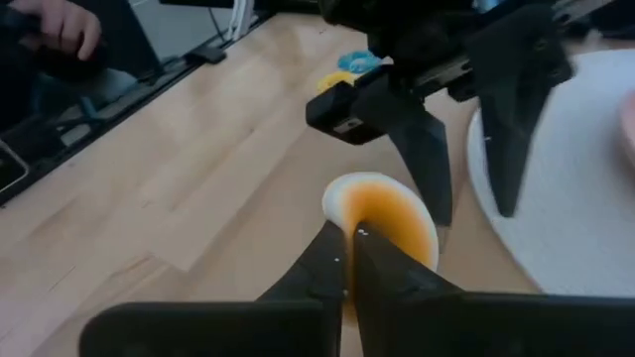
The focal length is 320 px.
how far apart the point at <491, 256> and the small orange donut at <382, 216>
Roughly 4.6 inches
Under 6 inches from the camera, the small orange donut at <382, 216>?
Yes
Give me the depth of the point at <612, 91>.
Roughly 10.8 inches
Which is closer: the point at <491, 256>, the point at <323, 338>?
The point at <323, 338>
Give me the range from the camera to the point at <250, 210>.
Roughly 9.3 inches
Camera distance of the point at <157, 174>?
Roughly 10.8 inches
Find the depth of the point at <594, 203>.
Roughly 7.9 inches
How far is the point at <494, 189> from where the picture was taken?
Roughly 5.4 inches
